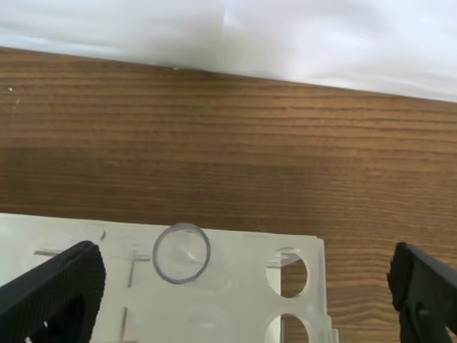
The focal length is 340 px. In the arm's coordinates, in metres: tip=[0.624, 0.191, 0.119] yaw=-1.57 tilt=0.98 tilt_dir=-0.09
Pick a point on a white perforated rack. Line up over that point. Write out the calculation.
White perforated rack: at (222, 308)
Going straight down, the gripper lands at: (232, 282)
Error right in the picture ≈ -0.003 m
Error up in the picture ≈ -0.009 m
Picture right, in the arm's axes = (cos(yaw), sin(yaw)) = (cos(-1.57), sin(-1.57)) = (0.001, -1.000)
Picture up, in the arm's axes = (-sin(yaw), cos(yaw)) = (1.000, 0.001)
Move = error right × picture right + error up × picture up = -0.003 × (0.001, -1.000) + (-0.009) × (1.000, 0.001) = (-0.009, 0.003) m
Target = tip + move = (0.624, 0.191) + (-0.009, 0.003) = (0.615, 0.194) m
Length of the move = √((-0.009)² + 0.003²) = 0.009 m
Lined up before the move (within 0.02 m)? 0.009 < 0.02, so yes
